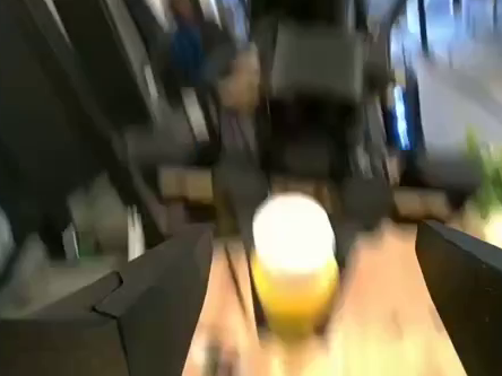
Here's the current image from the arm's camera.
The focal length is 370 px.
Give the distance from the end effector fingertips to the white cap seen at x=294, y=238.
I estimate 0.7 in.

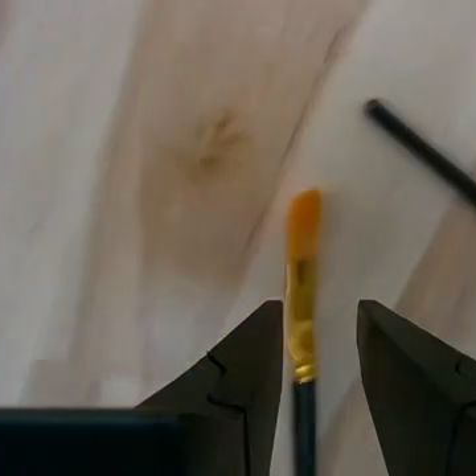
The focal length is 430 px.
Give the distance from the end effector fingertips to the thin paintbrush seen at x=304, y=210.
I estimate 1.1 in.

